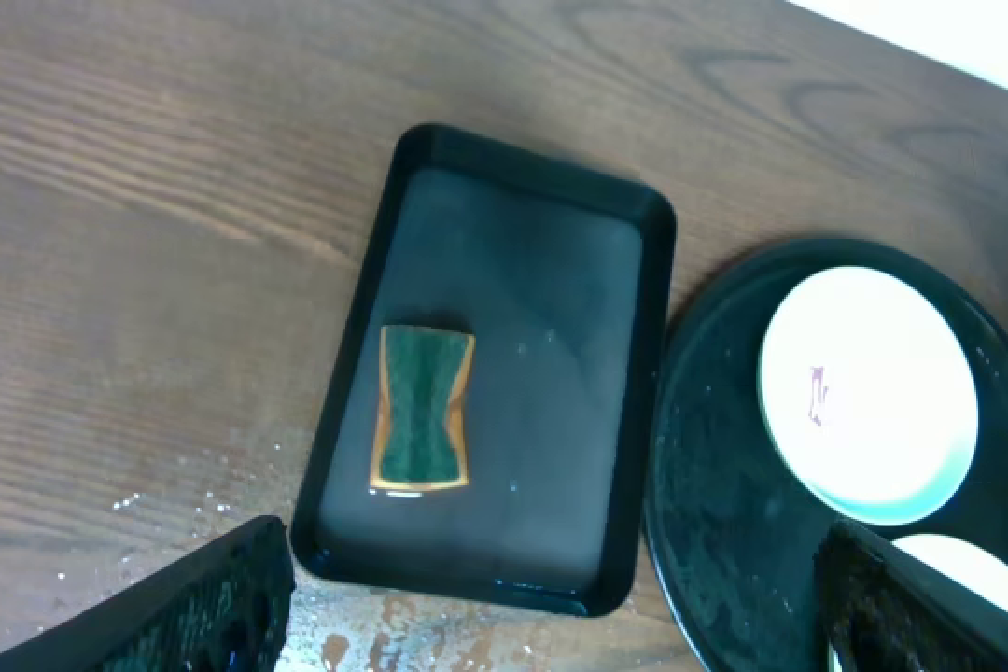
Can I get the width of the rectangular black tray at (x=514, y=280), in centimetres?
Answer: Approximately 19.9 cm.
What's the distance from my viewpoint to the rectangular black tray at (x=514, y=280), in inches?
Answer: 16.1 in.
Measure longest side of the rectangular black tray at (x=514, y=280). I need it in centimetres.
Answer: About 28.7 cm.
